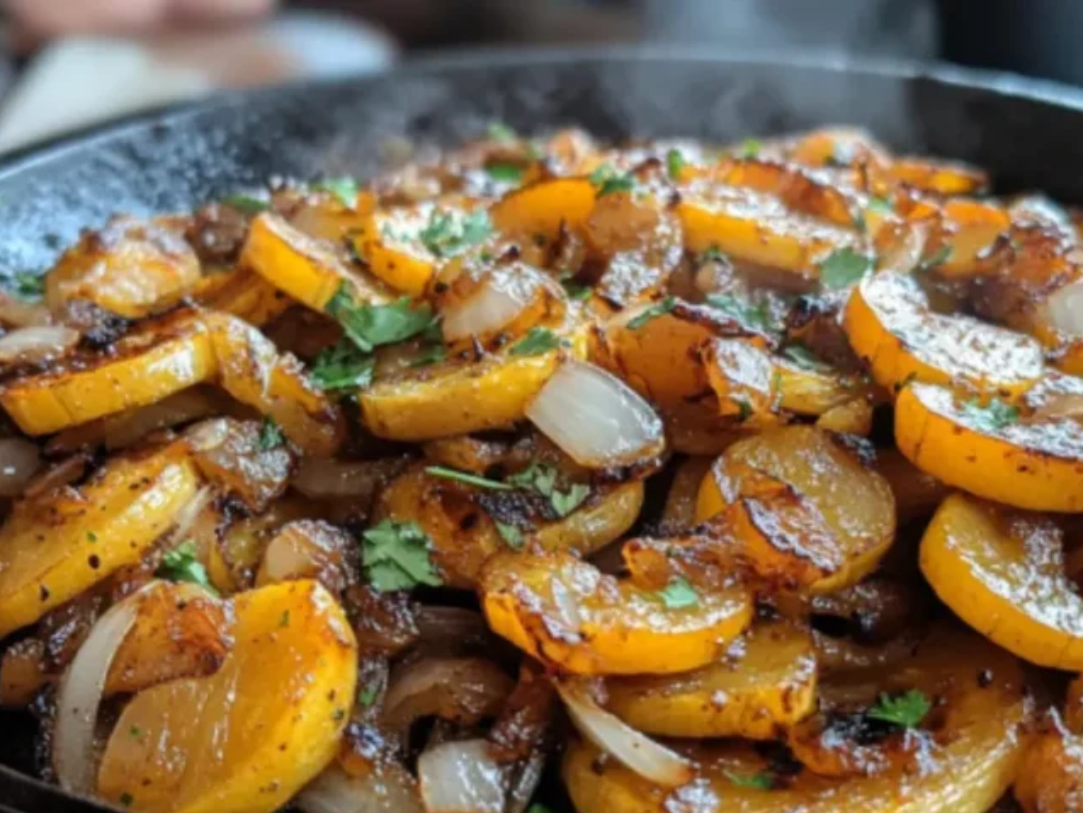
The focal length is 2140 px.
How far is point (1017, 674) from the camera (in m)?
0.300
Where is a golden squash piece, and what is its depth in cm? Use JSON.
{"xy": [818, 801], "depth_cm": 27.7}
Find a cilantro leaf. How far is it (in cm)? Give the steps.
Location: (376, 320)
Edge pixels: (325, 310), (432, 325)
Apparent span = √((432 - 325)² + (325 - 310)²) = 108 px
True span ≈ 1.7 cm
Distance = focal length · true span / apparent span = 2140 · 1.7 / 108 = 33.7 cm
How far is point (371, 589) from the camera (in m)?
0.303
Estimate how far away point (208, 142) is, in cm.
44.8
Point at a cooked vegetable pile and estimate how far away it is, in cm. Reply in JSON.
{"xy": [641, 505], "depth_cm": 32.0}
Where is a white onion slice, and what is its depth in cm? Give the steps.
Location: (87, 696)
Edge pixels: (62, 784), (141, 587)
Apparent span = √((141 - 62)² + (784 - 587)²) = 212 px
True span ≈ 2.9 cm
Distance = focal length · true span / apparent span = 2140 · 2.9 / 212 = 29.3 cm
